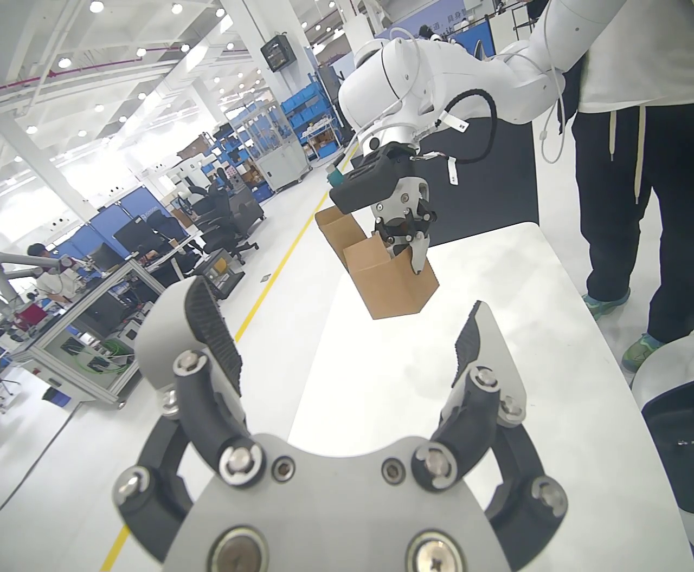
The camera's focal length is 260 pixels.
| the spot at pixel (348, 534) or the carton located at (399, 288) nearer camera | spot at pixel (348, 534) |
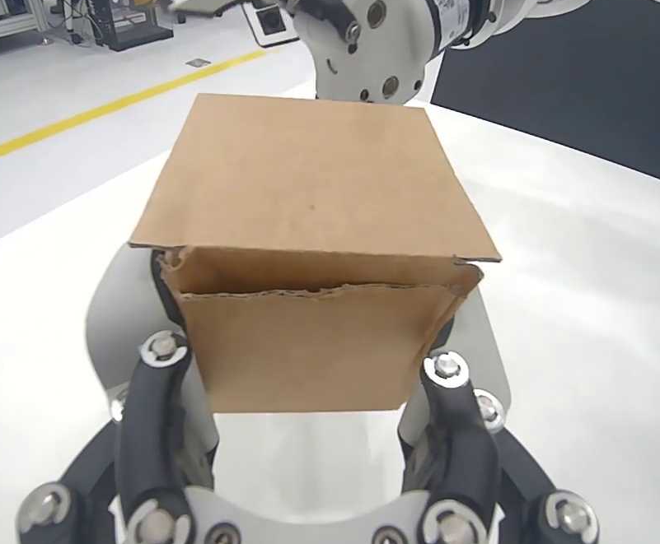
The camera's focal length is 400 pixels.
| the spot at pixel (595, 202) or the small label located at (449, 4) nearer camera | small label located at (449, 4) |
